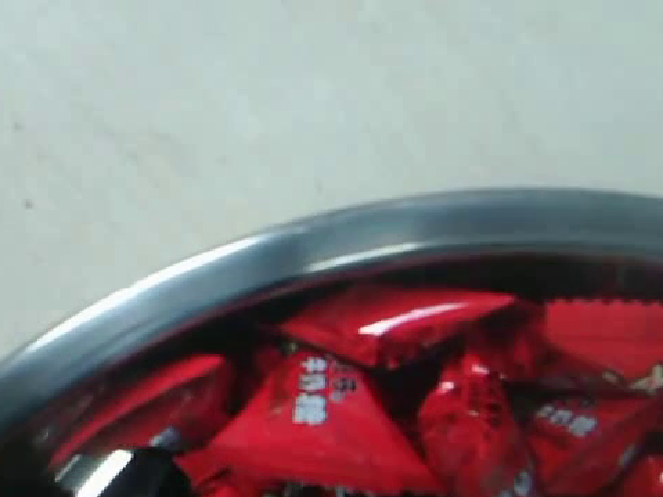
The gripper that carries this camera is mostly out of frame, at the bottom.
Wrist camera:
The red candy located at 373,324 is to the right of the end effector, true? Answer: Yes
